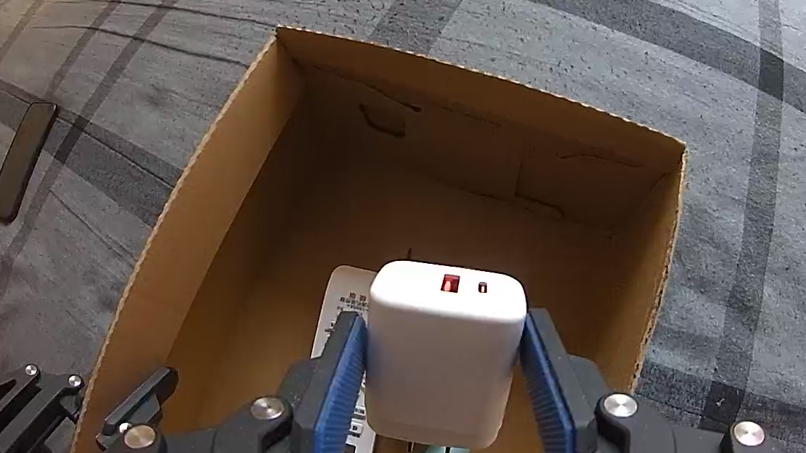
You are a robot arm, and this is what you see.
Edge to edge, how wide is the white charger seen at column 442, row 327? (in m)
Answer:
0.037 meters
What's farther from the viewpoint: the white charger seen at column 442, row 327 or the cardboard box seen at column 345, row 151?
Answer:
the cardboard box
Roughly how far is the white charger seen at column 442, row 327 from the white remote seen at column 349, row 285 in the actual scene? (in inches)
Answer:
6.0 inches
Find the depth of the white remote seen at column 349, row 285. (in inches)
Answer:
9.8 inches
